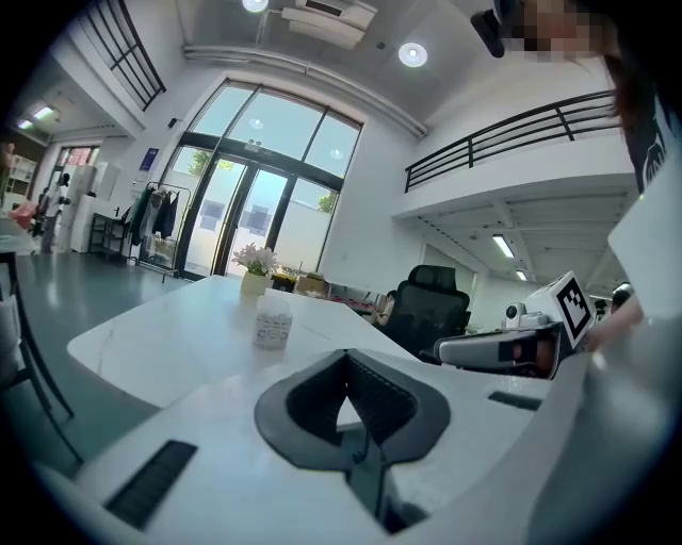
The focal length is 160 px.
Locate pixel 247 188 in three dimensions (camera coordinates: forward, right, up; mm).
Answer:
(2555, -1771, 1524)

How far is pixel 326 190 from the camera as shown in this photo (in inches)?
122.44

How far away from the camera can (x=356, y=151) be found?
2.962 m

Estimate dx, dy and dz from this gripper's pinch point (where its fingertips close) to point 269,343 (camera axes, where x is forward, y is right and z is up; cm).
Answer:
(17.1, -15.1, -8.8)

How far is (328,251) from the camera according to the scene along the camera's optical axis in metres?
2.937

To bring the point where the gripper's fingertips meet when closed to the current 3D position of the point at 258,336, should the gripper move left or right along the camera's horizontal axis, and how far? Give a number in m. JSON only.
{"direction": "left", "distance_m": 0.168}

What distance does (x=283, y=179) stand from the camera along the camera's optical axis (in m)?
2.792

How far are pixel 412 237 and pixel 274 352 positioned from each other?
386.0 centimetres

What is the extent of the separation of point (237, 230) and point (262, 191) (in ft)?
2.892

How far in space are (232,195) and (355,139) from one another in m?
2.970

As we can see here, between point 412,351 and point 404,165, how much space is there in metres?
4.052

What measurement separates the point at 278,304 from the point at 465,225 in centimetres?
405.1

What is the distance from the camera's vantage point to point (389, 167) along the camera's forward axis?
3221 mm

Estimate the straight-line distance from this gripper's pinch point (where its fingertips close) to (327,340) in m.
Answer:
0.328

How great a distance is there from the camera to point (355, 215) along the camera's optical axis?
9.995 ft

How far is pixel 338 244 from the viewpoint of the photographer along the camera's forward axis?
2984mm

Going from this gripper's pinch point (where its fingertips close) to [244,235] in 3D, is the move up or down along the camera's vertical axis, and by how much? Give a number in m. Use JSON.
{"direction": "up", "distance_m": 0.692}

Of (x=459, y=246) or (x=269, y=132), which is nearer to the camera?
(x=269, y=132)

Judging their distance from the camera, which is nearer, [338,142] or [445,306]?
[445,306]

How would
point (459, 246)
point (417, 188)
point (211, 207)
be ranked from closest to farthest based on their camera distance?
point (211, 207) → point (417, 188) → point (459, 246)

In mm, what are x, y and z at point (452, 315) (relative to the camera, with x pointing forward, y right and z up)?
(837, 654, -271)

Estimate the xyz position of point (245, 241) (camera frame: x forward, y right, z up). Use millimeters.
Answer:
(2663, -1780, 541)

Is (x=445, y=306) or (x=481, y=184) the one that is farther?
(x=481, y=184)

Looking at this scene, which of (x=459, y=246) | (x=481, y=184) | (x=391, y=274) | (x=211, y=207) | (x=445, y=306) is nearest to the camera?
(x=445, y=306)

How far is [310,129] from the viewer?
9.243 feet

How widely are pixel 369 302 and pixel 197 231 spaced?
3468mm

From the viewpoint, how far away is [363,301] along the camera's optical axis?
2933 millimetres
